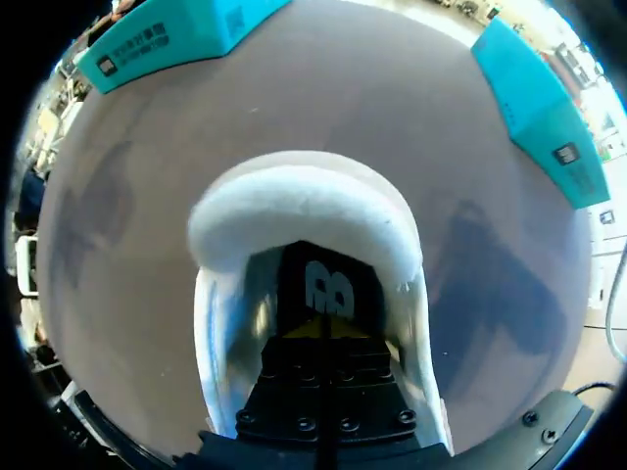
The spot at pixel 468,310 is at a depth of 14.9cm.
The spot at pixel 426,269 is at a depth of 14.9cm.
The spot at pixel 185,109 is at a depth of 14.4cm.
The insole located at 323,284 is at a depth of 10.7cm.
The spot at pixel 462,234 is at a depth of 15.6cm.
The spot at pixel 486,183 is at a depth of 16.7cm.
